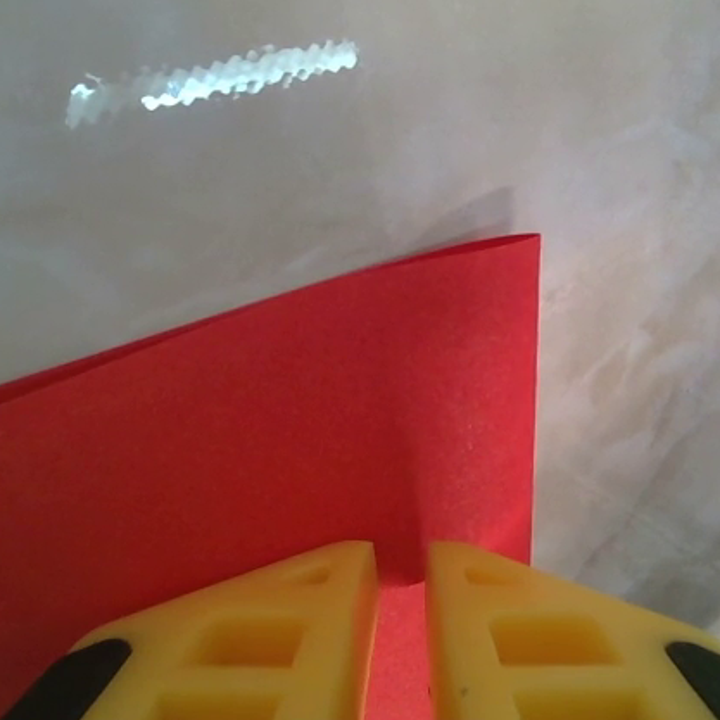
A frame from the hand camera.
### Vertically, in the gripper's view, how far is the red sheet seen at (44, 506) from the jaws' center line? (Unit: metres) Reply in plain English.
The end-effector-frame vertical offset from the gripper line to the red sheet comes out to 0.027 metres up.

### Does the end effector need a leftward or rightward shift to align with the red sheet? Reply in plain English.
Aligning the TCP with the red sheet requires a shift to the left.

